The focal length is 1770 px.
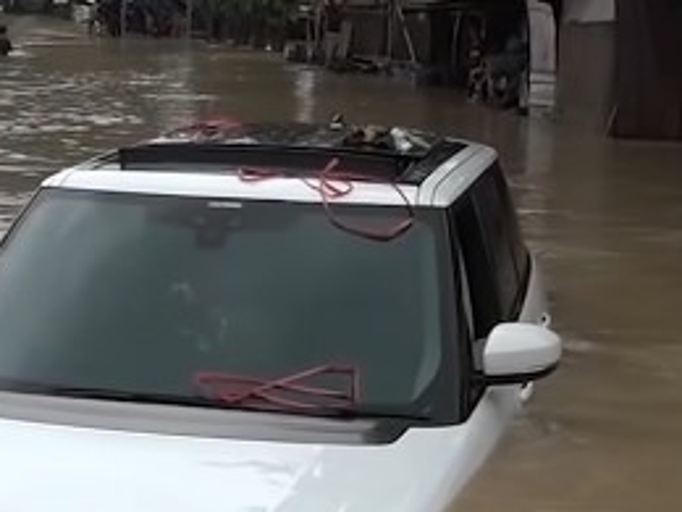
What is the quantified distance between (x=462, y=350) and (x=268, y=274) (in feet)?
2.08

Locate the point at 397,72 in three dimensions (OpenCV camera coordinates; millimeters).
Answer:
(1182, -3885, 37847)

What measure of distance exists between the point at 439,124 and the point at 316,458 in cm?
2105

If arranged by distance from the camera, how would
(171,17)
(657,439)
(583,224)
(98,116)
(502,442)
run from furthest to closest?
(171,17) > (98,116) > (583,224) > (657,439) > (502,442)

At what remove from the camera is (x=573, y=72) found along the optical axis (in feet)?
80.1

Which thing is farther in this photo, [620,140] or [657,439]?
[620,140]

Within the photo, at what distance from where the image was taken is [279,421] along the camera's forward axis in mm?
4835

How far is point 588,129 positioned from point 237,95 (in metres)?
11.0

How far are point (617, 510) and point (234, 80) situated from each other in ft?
106

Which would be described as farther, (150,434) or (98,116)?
(98,116)

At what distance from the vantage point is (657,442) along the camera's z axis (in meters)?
7.26

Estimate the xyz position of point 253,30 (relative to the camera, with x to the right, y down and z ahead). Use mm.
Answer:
(-2985, -7633, 60192)

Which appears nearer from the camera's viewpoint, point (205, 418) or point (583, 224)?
point (205, 418)

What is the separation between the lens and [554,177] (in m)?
17.9

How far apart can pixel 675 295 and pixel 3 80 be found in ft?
85.7

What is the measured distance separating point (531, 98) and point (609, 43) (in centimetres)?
391

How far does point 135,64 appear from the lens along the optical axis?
43.9 meters

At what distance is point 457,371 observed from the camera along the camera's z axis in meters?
5.05

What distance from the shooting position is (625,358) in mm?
9082

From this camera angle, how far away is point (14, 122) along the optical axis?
24.3m

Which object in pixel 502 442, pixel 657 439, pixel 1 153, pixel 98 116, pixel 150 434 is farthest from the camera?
pixel 98 116

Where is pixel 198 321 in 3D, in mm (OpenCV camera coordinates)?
(-421, 193, 5206)

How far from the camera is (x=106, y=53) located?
50508 millimetres
